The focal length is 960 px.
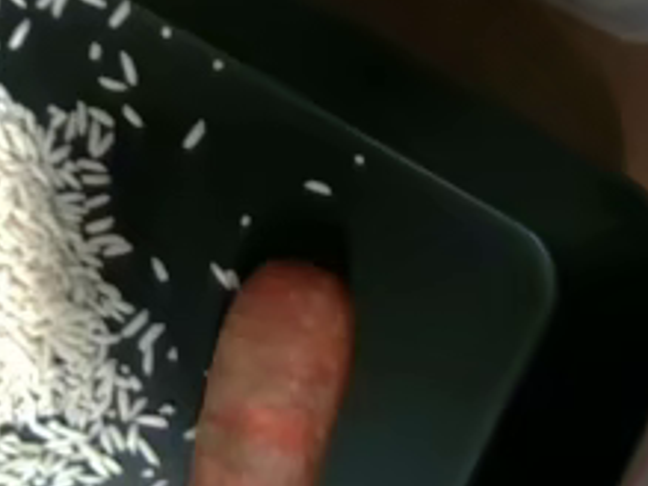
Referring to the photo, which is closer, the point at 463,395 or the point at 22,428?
the point at 22,428

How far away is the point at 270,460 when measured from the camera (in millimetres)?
188

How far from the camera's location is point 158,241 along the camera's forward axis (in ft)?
0.682

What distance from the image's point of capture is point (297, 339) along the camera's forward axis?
18.9 cm

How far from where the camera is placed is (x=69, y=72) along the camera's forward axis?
20.4cm

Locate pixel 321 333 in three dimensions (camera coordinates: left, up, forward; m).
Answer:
(0.001, -0.017, 0.190)

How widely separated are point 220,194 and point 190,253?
1.4 cm

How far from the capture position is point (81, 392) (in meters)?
0.205

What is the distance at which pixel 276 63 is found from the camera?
208 mm

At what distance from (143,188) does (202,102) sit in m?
0.023

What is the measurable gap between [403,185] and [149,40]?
0.215ft

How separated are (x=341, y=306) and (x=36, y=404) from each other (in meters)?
0.068

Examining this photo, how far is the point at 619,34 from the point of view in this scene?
0.762 ft

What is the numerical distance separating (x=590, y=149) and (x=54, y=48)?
12.7cm

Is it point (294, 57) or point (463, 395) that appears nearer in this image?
point (294, 57)

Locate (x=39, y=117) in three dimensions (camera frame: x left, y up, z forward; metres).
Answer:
(0.061, 0.027, 0.203)

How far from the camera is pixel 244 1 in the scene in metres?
0.192

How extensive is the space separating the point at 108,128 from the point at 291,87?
0.041 metres

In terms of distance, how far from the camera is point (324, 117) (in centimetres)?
21.6

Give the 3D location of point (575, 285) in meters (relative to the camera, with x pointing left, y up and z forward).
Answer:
(-0.057, -0.010, 0.223)
